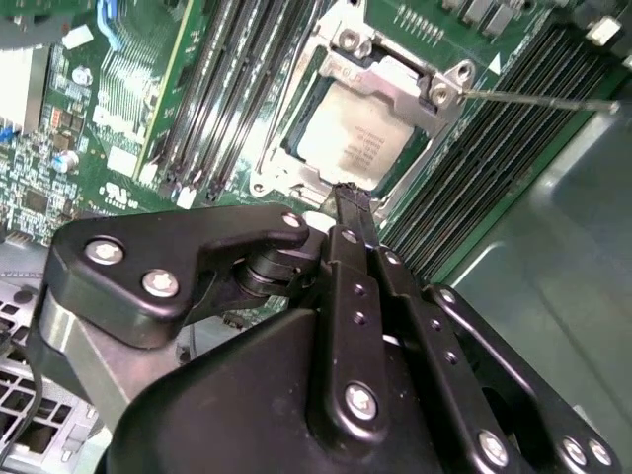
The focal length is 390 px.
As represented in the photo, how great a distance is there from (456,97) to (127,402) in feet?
0.552

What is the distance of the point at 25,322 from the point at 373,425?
27.4cm

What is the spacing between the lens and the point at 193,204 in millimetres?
189

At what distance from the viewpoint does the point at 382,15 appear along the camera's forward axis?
15.8 cm

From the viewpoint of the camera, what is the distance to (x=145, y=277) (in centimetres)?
7.0

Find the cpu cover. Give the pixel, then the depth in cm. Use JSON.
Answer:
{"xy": [400, 78], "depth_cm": 15.9}

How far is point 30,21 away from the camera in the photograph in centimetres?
12.4

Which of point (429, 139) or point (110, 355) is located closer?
point (110, 355)

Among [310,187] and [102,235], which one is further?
[310,187]

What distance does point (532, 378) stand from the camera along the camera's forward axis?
0.098 m

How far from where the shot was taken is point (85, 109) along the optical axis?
0.182 metres

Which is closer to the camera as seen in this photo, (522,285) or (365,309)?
(365,309)

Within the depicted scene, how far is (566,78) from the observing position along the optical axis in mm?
167

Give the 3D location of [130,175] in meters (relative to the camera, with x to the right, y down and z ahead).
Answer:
(-0.094, -0.031, 0.199)

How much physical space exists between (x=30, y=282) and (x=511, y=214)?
11.81 inches

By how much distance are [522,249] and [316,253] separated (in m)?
0.121

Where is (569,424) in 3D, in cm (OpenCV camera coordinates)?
(5.8, 4.3, 8.7)

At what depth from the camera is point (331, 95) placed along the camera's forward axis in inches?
6.62

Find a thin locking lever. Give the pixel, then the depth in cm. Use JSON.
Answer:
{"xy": [538, 99], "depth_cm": 12.8}
